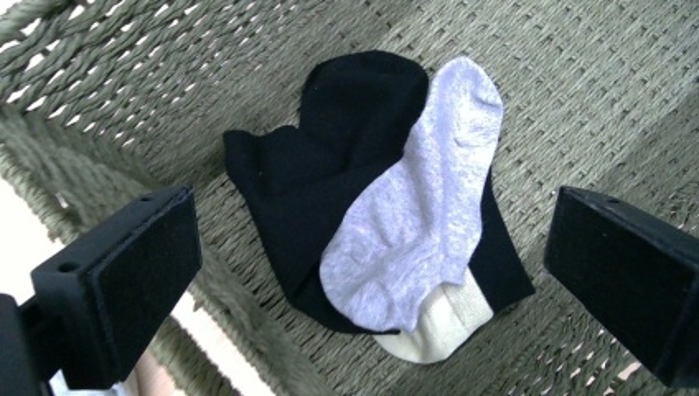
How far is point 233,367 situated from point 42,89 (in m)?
0.177

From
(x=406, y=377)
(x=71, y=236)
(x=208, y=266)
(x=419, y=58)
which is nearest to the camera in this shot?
(x=71, y=236)

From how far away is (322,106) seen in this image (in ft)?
0.720

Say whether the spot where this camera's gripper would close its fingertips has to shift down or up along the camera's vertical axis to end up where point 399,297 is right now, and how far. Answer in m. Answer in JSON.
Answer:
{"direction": "down", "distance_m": 0.045}

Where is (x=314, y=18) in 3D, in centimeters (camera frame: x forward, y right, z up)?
(24.2, -2.4, 12.2)

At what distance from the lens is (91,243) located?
0.064m

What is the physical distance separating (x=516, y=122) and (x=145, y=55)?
21.9cm

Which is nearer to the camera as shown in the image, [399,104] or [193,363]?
[193,363]

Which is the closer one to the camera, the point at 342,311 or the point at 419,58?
the point at 342,311

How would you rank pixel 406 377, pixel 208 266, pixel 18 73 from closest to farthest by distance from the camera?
pixel 18 73 → pixel 208 266 → pixel 406 377

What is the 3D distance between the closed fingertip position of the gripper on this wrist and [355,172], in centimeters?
8.7

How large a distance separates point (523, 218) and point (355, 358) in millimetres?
138

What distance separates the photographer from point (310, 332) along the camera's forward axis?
22.1 centimetres

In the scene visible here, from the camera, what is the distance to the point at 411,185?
186mm

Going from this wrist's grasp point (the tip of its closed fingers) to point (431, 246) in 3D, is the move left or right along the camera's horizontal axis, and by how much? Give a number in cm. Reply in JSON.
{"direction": "right", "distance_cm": 3.0}

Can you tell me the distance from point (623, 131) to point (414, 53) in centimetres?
14.8

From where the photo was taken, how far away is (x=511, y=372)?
21.7cm

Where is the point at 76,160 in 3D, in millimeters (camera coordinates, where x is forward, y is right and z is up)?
(153, -117, 16)

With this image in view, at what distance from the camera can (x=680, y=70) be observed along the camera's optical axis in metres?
0.241

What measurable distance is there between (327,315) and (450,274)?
0.222 ft

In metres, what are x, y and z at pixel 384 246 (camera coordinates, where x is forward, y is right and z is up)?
(0.188, 0.018, -0.025)

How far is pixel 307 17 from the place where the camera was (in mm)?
240

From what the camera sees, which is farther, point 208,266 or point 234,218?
point 234,218

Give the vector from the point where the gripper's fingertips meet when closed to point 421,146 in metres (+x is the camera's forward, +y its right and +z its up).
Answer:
(0.065, 0.025, 0.028)

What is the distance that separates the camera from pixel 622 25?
9.58 inches

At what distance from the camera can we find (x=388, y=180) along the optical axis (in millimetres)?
191

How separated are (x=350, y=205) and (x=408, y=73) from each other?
83 mm
